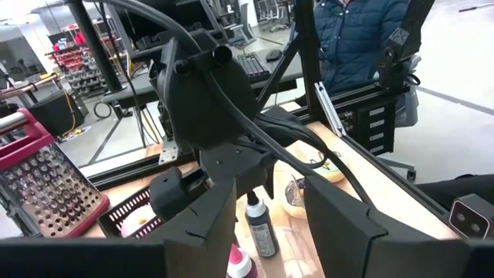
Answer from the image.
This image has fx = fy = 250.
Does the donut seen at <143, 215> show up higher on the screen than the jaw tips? no
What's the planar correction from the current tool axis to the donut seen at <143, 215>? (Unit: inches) left by 8.4 inches; down by 9.4 inches
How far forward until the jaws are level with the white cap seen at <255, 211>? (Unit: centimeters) around 17.7 centimeters
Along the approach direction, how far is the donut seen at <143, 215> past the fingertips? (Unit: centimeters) around 30.1 centimeters
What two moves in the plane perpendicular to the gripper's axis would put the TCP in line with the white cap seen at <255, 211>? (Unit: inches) left by 0.1 inches; down by 5.5 inches
